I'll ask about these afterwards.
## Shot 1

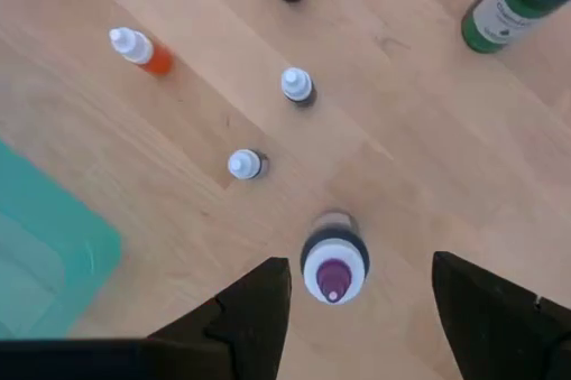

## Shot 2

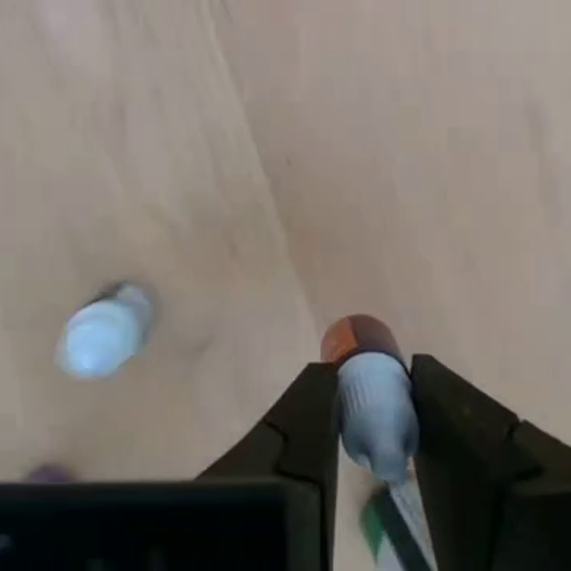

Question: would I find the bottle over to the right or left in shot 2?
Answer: right

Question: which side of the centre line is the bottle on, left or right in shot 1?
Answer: left

